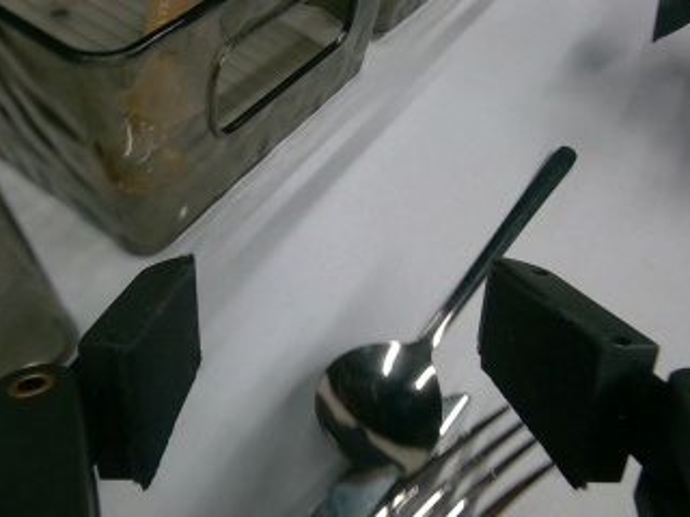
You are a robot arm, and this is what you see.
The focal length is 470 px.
(1) Which has more distance from the camera: the fork at (x=445, y=474) or the spot at pixel (x=522, y=177)? Answer in a sentence.
Solution: Comparing the spot at pixel (x=522, y=177) with the fork at (x=445, y=474), the object at greater depth is the spot at pixel (x=522, y=177).
(2) I'd like the distance from the camera to the spot at pixel (x=611, y=70). Answer in a sentence.
Solution: The picture puts the spot at pixel (x=611, y=70) at a depth of 28.5 cm.
(3) Is the spot at pixel (x=421, y=345) set back farther from the camera than the spot at pixel (x=576, y=95)? True or false?
Solution: false
(4) The spot at pixel (x=190, y=328) or the spoon at (x=382, y=393): which one is nearer the camera? Answer in a sentence.
Solution: Comparing the spot at pixel (x=190, y=328) with the spoon at (x=382, y=393), the nearer to the camera is the spot at pixel (x=190, y=328).
